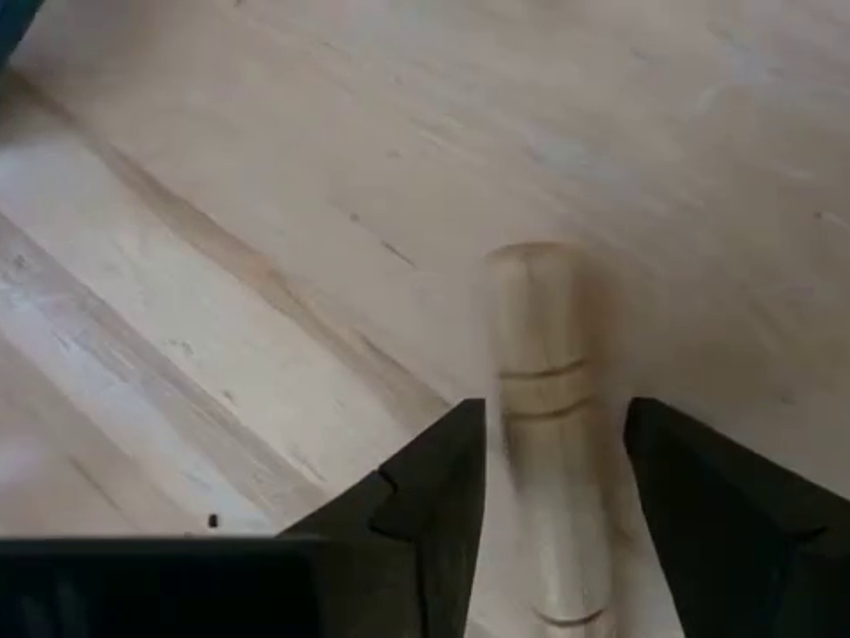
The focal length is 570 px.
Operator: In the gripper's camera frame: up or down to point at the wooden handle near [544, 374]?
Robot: Shift up.
